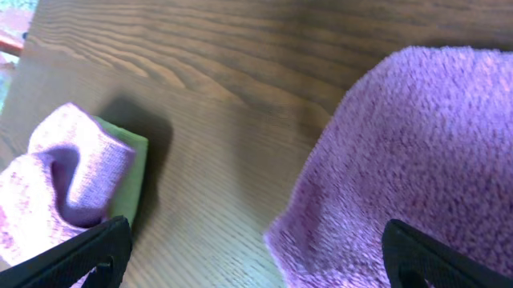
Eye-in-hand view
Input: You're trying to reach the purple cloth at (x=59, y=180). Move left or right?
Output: Left
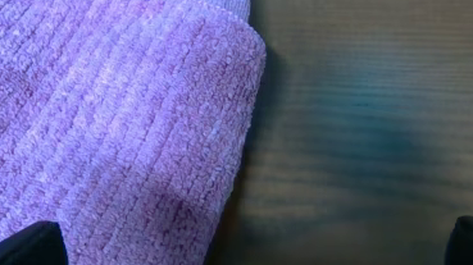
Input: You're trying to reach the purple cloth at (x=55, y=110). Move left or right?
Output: Left
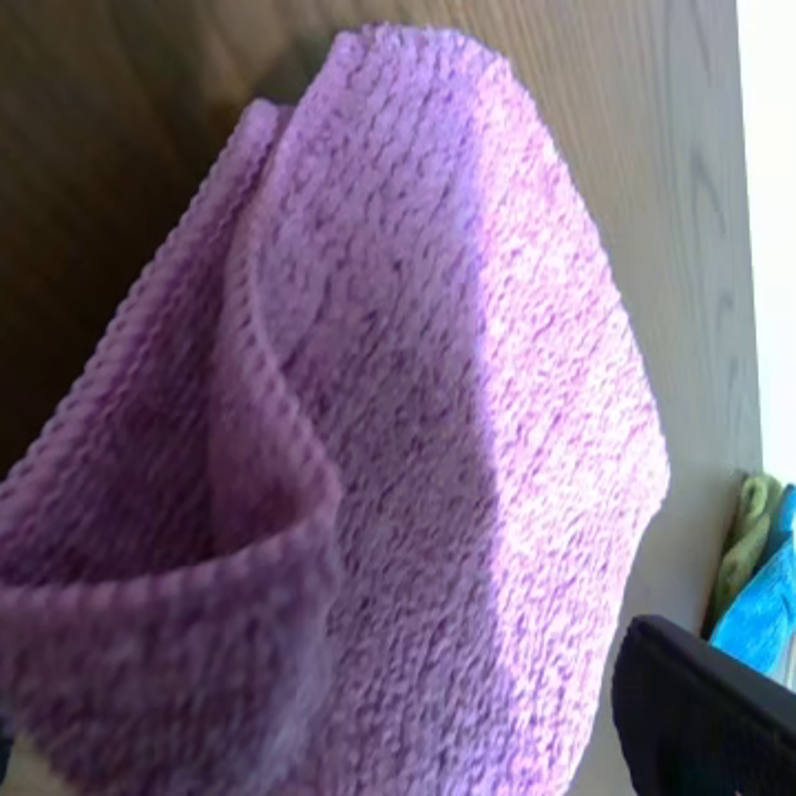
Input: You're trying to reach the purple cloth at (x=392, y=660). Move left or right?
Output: Right
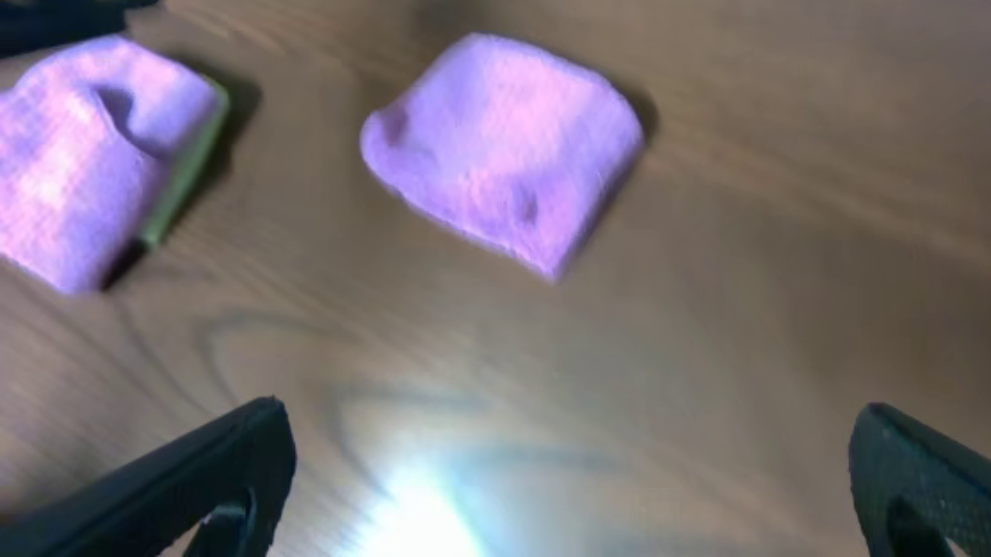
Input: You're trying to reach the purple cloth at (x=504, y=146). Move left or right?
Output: Left
